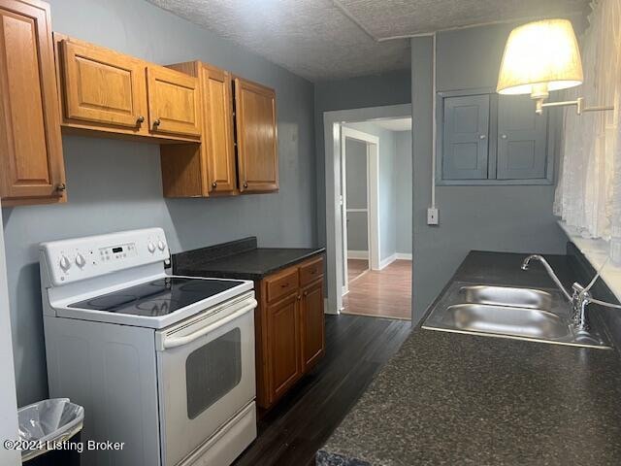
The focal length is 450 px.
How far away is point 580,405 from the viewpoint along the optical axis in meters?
0.93

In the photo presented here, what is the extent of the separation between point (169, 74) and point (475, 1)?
1.67 m

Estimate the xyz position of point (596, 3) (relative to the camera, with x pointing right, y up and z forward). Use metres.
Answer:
(1.30, 1.04, 2.04)

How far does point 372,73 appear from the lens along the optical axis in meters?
4.04

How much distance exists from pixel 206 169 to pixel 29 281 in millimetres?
1002

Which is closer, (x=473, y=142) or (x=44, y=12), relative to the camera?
(x=44, y=12)

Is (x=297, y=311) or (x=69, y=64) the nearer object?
(x=69, y=64)

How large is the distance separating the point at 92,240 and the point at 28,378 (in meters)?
0.62

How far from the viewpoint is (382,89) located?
13.4ft

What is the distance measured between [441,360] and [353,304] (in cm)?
384

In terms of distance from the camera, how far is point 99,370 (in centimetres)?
179

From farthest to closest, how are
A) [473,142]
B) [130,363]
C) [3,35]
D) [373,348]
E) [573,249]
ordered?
[373,348] → [473,142] → [573,249] → [130,363] → [3,35]

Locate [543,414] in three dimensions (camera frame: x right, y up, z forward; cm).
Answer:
(47, -36, 89)

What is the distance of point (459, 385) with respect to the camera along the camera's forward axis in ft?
3.36

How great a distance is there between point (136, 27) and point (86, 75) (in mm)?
741

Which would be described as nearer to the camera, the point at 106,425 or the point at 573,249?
the point at 106,425

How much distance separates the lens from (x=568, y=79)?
1.37 meters

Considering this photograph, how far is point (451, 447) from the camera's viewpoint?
779 millimetres

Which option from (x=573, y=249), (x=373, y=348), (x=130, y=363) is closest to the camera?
(x=130, y=363)

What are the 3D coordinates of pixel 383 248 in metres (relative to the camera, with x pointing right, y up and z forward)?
(1.18, -0.24, 7.25)

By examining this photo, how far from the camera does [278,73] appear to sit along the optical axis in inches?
148

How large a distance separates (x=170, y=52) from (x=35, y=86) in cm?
116

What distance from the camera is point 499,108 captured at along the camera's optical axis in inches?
110
